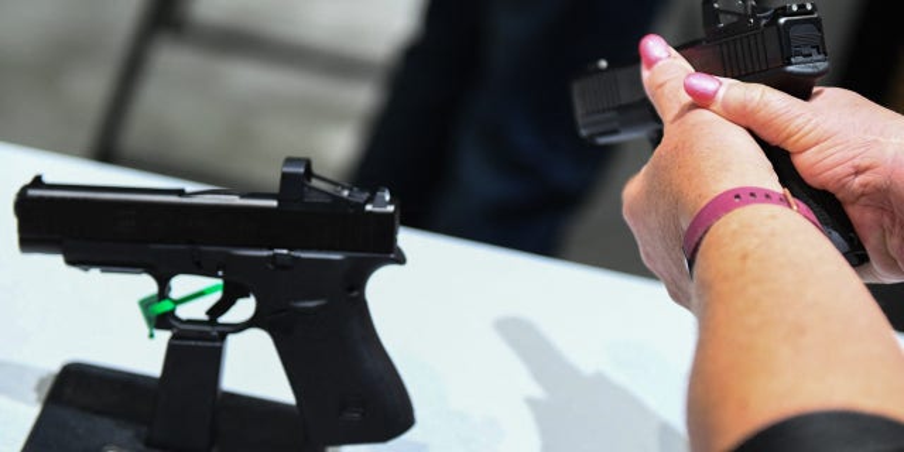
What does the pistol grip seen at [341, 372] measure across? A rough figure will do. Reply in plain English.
A grasp on the pistol grip seen at [341, 372] requires a jaw opening of about 5 cm.
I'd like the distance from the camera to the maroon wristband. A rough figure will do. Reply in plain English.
The range from the camera to the maroon wristband is 67 cm.
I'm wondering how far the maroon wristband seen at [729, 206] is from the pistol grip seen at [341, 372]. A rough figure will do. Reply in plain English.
The vector from the pistol grip seen at [341, 372] to the maroon wristband seen at [729, 206] has a length of 21 cm.
